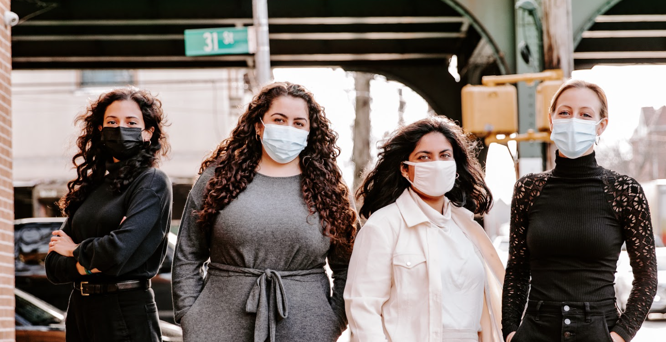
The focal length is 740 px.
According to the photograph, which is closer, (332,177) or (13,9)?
(332,177)

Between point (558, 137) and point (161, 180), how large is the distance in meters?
2.16

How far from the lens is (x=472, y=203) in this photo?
4184 millimetres

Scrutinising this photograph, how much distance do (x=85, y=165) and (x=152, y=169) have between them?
0.45m

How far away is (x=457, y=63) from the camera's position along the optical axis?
17.5m

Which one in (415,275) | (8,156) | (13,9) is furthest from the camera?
(13,9)

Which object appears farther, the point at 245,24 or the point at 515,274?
the point at 245,24

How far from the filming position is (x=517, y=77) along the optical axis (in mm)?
9039

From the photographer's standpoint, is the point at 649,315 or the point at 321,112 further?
the point at 649,315

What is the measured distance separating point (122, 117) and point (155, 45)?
1280cm

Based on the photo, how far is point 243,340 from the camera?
365 centimetres

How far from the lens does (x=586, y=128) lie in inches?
150

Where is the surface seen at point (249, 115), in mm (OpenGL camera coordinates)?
(-457, 301, -4039)

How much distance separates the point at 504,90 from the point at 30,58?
12.5 meters

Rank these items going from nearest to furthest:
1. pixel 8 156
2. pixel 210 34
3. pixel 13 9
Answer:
pixel 8 156 < pixel 210 34 < pixel 13 9

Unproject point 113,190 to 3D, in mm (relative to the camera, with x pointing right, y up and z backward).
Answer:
(-1213, -110, -4094)

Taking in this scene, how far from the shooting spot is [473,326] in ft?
12.0

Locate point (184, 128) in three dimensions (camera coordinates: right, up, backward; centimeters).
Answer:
(-525, 151, -2608)

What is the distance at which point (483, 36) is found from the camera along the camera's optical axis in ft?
38.8

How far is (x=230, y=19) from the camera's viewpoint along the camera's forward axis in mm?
14398

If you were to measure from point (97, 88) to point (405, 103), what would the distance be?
16.4 m

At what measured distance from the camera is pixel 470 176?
4.15 meters

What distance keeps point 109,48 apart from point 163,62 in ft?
4.96
